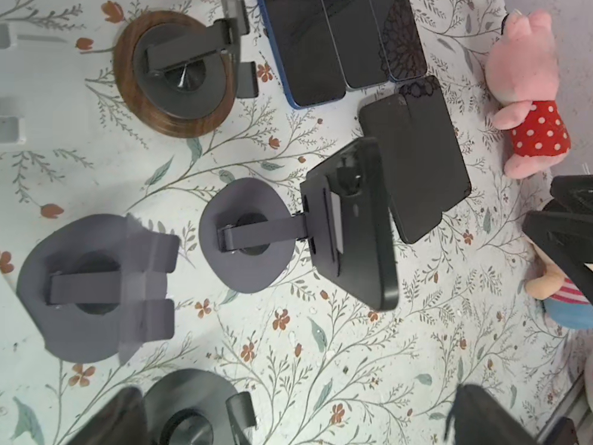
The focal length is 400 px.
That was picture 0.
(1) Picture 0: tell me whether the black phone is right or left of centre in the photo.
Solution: right
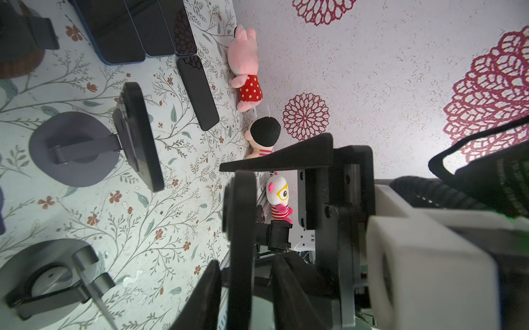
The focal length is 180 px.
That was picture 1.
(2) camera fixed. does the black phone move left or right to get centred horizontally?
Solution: right
